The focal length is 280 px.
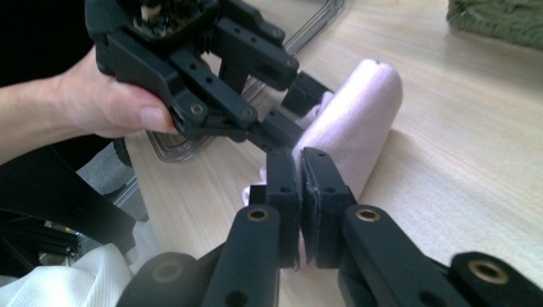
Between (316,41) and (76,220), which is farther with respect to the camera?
(76,220)

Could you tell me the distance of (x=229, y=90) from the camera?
0.132 m

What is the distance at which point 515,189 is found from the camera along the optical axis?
112mm

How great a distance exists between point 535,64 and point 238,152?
167 millimetres

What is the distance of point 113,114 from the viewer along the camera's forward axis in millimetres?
141

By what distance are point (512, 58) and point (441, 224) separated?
0.308 feet

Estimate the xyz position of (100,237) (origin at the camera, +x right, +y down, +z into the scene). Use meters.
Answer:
(-0.271, 0.135, 0.440)

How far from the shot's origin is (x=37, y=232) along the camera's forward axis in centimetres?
120.9

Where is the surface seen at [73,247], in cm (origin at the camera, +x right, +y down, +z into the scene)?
(-93.1, 44.9, 130.1)

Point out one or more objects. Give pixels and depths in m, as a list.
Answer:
- cloth (365,109): 0.097 m

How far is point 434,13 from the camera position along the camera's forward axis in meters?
0.175

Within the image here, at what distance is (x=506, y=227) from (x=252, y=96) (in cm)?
17.0

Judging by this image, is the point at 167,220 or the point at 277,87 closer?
the point at 277,87

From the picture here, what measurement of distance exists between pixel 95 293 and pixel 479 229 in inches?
10.99

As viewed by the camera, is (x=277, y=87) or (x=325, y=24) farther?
(x=325, y=24)

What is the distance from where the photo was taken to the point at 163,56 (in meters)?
0.132

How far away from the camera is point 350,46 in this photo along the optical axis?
0.645 ft

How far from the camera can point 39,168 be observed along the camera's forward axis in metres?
0.350
